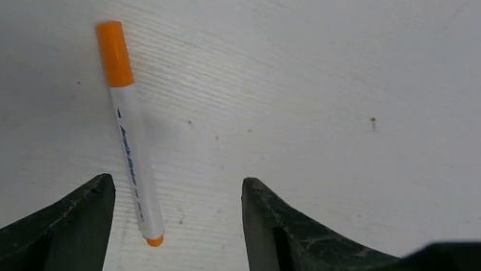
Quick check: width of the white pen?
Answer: roughly 1.3 centimetres
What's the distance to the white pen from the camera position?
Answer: roughly 17.9 centimetres
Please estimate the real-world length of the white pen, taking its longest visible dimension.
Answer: roughly 12.3 centimetres
